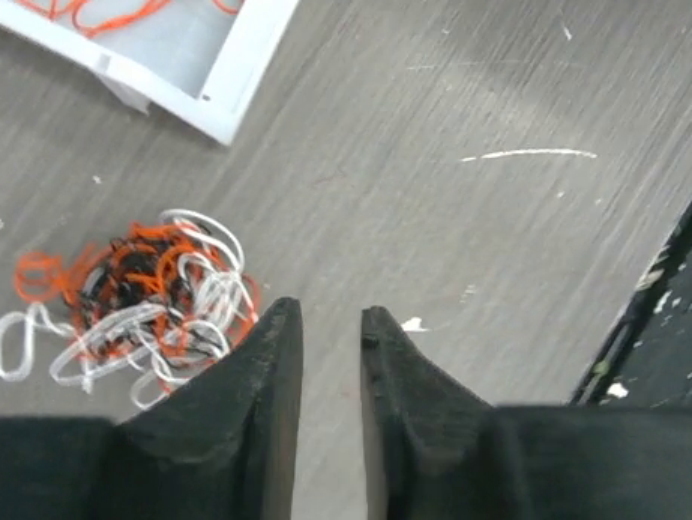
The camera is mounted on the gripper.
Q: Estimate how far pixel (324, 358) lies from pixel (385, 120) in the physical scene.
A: 13.6 cm.
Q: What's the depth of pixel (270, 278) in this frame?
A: 35.6 cm.
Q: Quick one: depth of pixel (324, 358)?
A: 35.9 cm.
